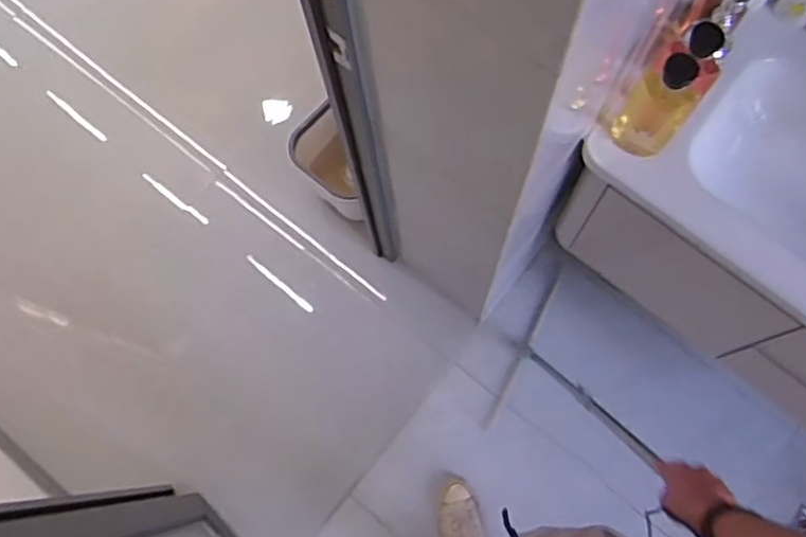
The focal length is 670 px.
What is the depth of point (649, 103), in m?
0.951
